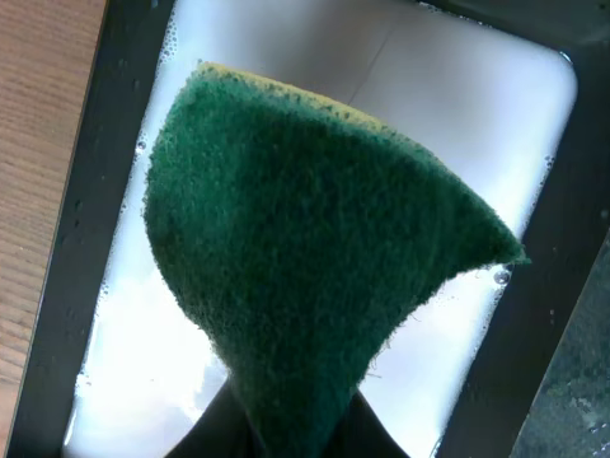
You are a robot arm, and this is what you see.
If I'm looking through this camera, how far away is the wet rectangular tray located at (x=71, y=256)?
6.0 inches
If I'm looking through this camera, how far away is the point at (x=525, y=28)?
6.5 inches
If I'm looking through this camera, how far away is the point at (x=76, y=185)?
5.5 inches
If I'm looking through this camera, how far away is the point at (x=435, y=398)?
7.7 inches
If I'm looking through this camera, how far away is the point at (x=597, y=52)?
6.3 inches
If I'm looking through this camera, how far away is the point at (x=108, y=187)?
6.3 inches
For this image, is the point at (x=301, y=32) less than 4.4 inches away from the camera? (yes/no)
no
